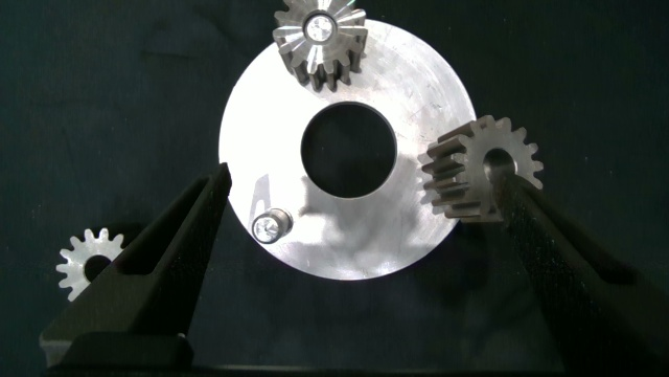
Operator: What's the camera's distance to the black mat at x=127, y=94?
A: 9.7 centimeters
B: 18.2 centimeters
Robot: B
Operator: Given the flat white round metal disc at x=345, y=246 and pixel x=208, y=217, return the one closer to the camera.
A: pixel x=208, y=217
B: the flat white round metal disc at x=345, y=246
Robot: A
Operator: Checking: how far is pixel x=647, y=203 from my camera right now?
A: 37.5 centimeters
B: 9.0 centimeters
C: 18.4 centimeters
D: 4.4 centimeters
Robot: C
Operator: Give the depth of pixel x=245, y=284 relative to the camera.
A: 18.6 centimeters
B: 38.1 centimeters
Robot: A
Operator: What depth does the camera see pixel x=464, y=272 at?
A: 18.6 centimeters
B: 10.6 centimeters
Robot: A
